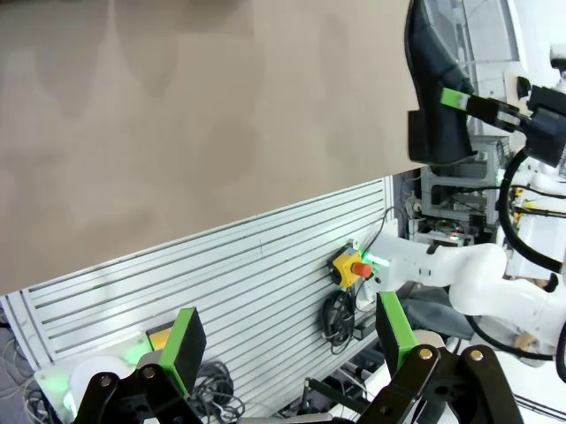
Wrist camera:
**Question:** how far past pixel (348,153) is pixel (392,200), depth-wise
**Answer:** around 379 mm

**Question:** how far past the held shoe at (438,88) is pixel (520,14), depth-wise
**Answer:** around 1976 mm

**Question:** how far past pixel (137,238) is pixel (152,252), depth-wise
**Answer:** around 156 mm

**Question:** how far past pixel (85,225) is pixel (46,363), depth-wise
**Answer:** around 76 mm

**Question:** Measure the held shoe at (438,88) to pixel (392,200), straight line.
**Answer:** around 653 mm

